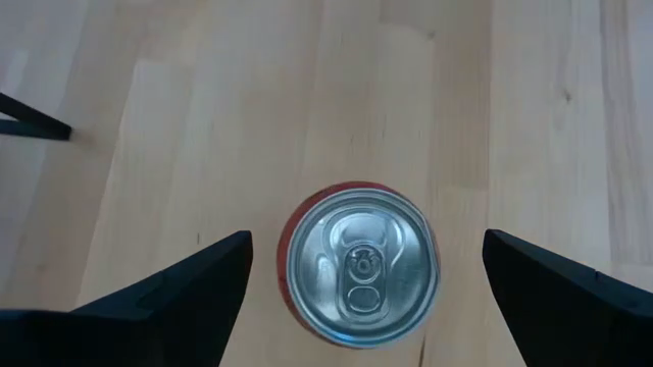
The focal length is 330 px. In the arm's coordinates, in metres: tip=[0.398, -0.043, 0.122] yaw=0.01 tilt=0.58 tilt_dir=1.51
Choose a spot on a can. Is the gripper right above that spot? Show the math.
Can: pixel (359, 265)
Where the gripper would land: (359, 245)
Gap right in the image ≈ 0.000 m
Gap up in the image ≈ -0.007 m
Image right, in the arm's axes = (cos(yaw), sin(yaw)) = (cos(0.01), sin(0.01)) = (1.000, 0.010)
Image up, in the arm's axes = (-sin(yaw), cos(yaw)) = (-0.010, 1.000)
Move = gap right * image right + gap up * image up = 0.000 * (1.000, 0.010) + (-0.007) * (-0.010, 1.000) = (0.000, -0.007) m
Goal = tip + move = (0.398, -0.043) + (0.000, -0.007) = (0.398, -0.050) m
Distance to move = sqrt(0.000^2 + (-0.007)^2) = 0.007 m
Lined up (within 0.02 m)? 0.007 < 0.02, so yes
